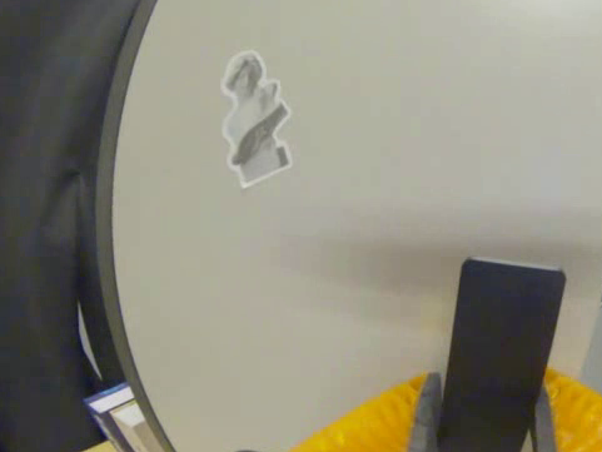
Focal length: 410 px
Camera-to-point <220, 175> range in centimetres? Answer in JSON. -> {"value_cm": 18.9}
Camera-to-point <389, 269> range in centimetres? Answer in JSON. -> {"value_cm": 15.2}
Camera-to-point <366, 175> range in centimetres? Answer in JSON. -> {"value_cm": 15.2}
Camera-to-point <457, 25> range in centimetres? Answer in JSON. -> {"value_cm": 12.7}
